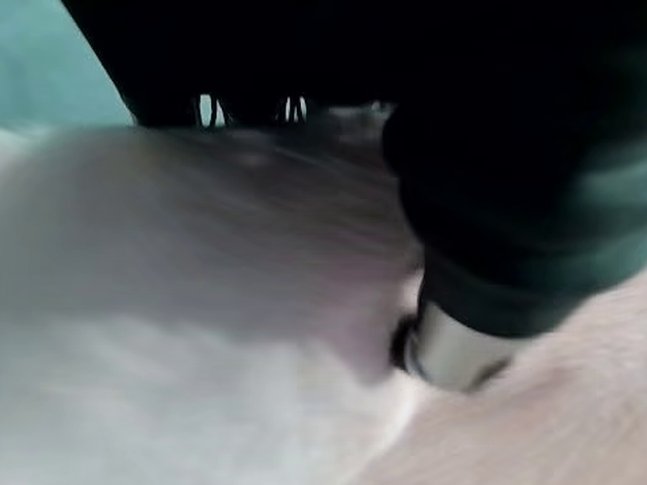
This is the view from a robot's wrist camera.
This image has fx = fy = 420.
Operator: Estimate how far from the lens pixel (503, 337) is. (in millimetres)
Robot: 82
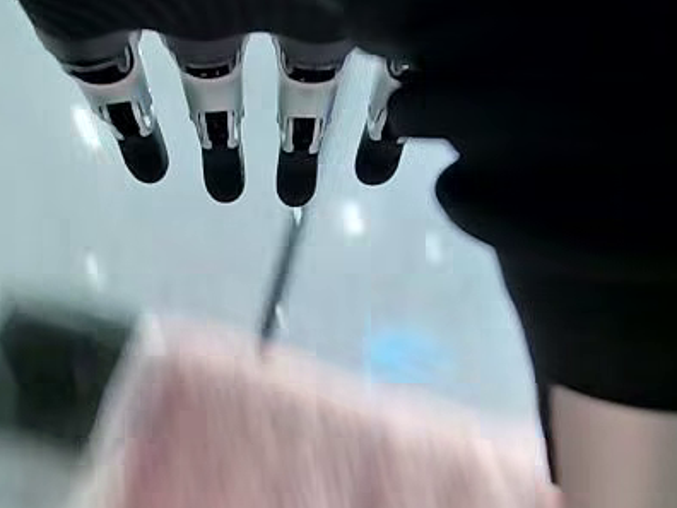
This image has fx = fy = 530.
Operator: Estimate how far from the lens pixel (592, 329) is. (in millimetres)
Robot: 67
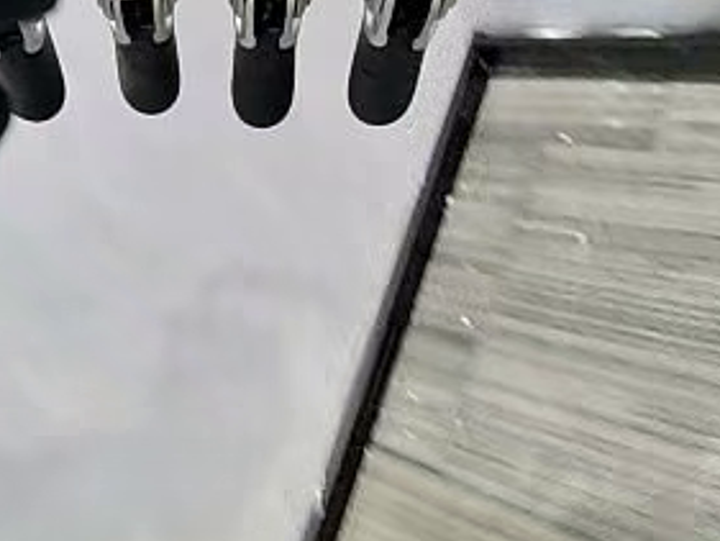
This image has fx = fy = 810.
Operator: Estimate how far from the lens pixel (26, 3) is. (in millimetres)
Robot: 72
